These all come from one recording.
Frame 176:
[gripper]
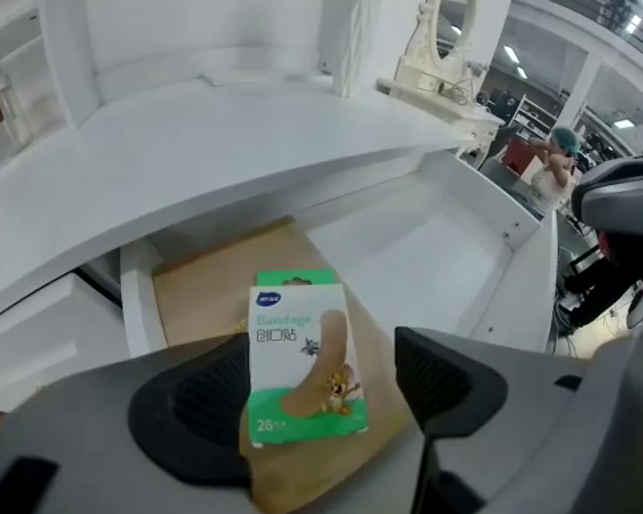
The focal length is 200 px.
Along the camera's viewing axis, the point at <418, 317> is 22.3 centimeters out.
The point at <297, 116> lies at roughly 21.5 centimeters from the camera.
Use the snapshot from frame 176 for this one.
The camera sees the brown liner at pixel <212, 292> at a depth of 16.0 centimeters.
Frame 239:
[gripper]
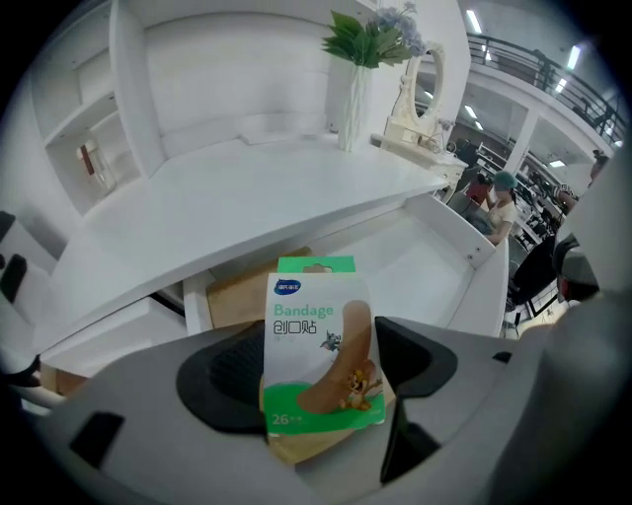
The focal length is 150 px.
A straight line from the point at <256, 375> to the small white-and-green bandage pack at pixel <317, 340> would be 4.7 centimeters long.
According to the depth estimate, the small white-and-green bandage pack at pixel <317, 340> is 9.2 centimeters from the camera.
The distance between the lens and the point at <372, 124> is 73.8 centimeters.
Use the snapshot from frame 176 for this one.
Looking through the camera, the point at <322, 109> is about 24.6 centimeters away.
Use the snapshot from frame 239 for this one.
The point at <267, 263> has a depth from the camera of 20.2 centimeters.
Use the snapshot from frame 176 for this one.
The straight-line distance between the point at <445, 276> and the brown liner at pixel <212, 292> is 29.1 centimeters.
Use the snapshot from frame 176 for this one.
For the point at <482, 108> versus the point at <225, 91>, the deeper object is the point at <482, 108>.
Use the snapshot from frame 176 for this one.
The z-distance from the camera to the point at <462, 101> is 68.8 centimeters.
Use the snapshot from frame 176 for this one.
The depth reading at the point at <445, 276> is 26.4 centimeters.
